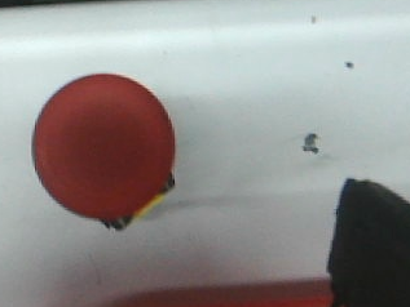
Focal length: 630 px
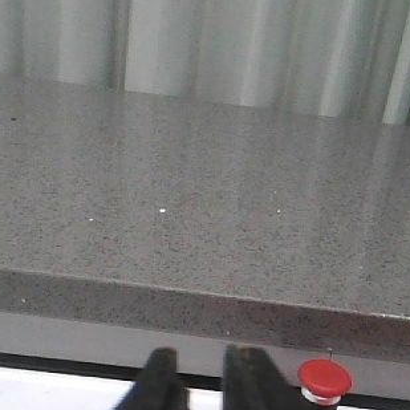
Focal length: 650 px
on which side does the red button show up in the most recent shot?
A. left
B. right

B

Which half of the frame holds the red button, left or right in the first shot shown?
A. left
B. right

A

